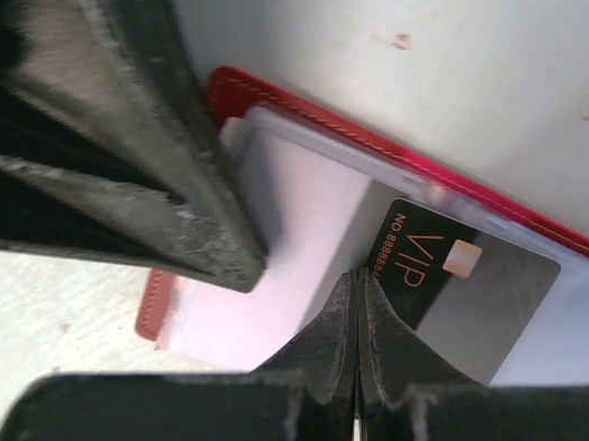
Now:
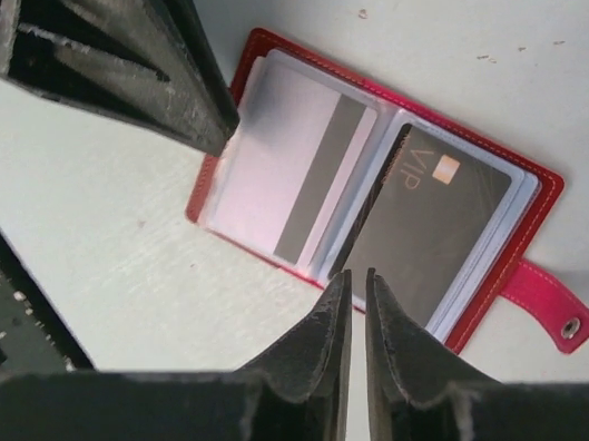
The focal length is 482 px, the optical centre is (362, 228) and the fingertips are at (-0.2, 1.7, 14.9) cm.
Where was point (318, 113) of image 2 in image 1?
[335, 208]
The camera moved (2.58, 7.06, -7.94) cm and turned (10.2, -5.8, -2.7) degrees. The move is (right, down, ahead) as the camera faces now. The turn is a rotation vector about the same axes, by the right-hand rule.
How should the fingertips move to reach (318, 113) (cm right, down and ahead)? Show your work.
Match in image 1: (335, 208)
Lens distortion: small
With the camera's turn undone = (335, 208) rotated by (-10.2, 5.8, 2.7) degrees = (383, 294)
Disparity in y = 294 − 113 = 181 px
Pixels from centre = 294 − 228 = 66 px
Depth = (focal length × move down − pixels from centre × move ahead) / disparity = (482 × 7.06 − 66 × (-7.94)) / 181 = (3402.92 − (-524.04)) / 181 = 3926.96 / 181 = 21.7 cm
Right of the camera = (x − centre x) × depth / focal length = (318 − 362) × 21.7 / 482 = -2.0 cm
Down from the camera = (y − centre y) × depth / focal length = (113 − 228) × 21.7 / 482 = -5.2 cm
Offset = (right, down, depth) − fingertips = (-2.0, -5.2, 21.7) − (-0.2, 1.7, 14.9) = (-1.8, -6.9, 6.8) cm
Is that point where the fingertips would close? no
